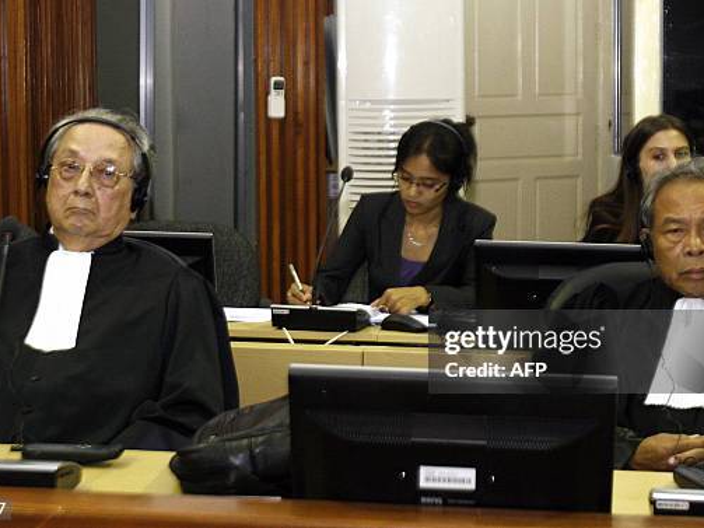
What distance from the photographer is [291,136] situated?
6.48 meters

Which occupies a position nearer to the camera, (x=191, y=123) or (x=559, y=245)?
(x=559, y=245)

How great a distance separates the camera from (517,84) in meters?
6.51

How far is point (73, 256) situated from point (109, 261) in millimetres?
79

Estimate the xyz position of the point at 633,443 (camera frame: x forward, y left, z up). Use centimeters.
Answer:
(254, -53, -34)

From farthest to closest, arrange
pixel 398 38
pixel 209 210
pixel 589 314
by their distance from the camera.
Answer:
pixel 209 210 → pixel 398 38 → pixel 589 314

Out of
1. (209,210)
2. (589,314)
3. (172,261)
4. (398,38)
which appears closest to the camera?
(589,314)

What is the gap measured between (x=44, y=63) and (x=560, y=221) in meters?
2.70

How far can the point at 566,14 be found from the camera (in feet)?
21.8

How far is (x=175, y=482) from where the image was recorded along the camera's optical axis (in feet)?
6.64

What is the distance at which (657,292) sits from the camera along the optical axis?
279 cm

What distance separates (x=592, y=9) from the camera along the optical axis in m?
6.73

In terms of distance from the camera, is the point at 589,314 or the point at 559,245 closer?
the point at 589,314

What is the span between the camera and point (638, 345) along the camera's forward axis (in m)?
2.28

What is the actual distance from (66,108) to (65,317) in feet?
10.2

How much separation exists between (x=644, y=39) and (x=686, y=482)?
14.4 feet

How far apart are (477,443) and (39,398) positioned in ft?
4.13

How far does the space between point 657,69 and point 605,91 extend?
33.6 inches

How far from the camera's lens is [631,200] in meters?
4.27

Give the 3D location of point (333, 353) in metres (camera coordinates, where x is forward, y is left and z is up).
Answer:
(3.44, 0.05, -0.23)

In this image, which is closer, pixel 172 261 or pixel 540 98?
pixel 172 261

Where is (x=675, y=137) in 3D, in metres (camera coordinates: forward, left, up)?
(4.30, -1.04, 0.40)

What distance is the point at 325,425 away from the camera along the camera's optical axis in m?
1.75
